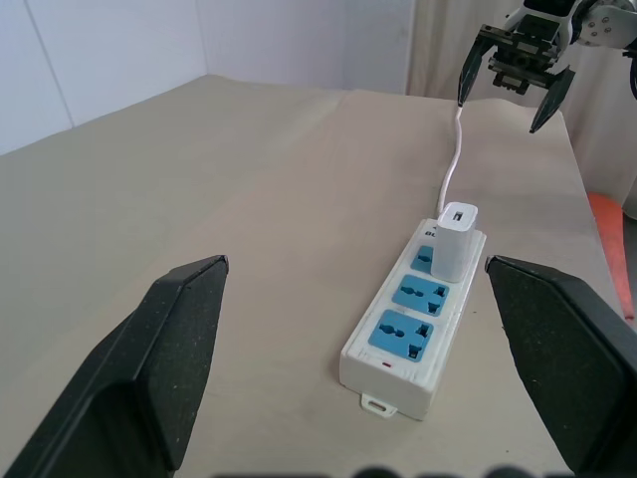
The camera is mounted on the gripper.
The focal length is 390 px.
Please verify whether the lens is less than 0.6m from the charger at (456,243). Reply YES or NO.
YES

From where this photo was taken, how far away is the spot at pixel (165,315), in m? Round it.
0.07m

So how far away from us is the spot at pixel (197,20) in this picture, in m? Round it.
0.92m

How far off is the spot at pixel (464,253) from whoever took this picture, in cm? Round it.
27cm

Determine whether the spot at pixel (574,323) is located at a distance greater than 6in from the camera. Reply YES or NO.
NO

